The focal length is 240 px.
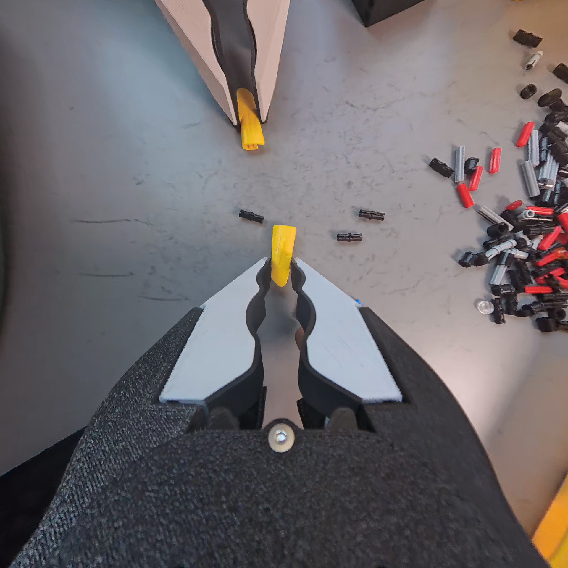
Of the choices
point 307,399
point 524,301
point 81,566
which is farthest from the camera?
point 524,301

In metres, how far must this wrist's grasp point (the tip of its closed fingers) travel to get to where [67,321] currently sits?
0.152

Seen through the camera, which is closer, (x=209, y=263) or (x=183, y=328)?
(x=183, y=328)

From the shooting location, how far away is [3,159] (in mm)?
167

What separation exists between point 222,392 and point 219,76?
0.165 metres

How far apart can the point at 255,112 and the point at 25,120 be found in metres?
0.164

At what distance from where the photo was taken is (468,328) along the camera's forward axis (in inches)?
6.11

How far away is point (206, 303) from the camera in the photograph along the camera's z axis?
9.7 centimetres

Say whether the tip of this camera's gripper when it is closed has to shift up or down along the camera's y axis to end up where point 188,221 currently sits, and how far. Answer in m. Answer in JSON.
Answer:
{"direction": "up", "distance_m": 0.029}

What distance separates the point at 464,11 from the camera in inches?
6.49

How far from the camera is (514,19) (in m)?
0.164

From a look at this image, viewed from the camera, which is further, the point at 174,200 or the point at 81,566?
the point at 174,200

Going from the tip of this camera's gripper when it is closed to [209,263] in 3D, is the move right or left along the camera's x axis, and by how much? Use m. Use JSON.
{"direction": "left", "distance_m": 0.051}

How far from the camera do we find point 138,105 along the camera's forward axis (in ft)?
0.549

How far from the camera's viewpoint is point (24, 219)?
6.50 inches

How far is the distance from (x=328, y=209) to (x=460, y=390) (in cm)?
14.6

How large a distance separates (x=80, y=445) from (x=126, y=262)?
135mm

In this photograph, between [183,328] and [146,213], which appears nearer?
[183,328]

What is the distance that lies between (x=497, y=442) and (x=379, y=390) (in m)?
0.156

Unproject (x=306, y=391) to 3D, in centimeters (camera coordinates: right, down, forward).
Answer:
(0.7, 3.4, 7.6)

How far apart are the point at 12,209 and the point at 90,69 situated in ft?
0.370

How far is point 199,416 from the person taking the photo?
0.197 ft

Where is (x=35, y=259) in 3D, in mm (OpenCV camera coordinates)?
(-171, -17, 164)

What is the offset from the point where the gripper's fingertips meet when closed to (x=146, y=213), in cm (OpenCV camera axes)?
(-9.5, -3.4, 1.1)

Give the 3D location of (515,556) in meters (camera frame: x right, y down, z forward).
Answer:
(0.039, 0.046, 0.040)

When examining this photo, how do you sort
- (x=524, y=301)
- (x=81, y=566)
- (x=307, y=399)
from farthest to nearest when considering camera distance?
(x=524, y=301)
(x=307, y=399)
(x=81, y=566)

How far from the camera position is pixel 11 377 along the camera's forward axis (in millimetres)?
160
